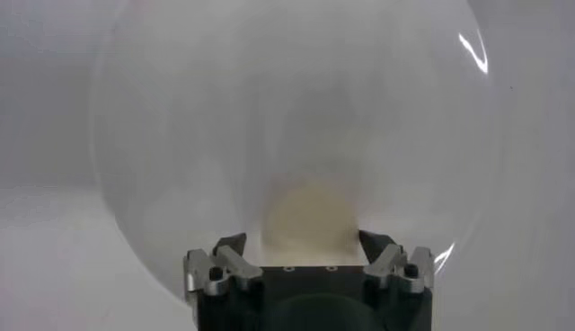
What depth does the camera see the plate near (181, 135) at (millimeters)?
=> About 208 mm.
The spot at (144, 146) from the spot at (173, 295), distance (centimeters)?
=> About 11 cm.
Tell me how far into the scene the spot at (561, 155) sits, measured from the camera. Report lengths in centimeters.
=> About 30 cm.
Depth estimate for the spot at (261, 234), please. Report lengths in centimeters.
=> About 23 cm.
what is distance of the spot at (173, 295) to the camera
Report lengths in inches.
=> About 8 in.
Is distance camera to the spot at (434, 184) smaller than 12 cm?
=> No.
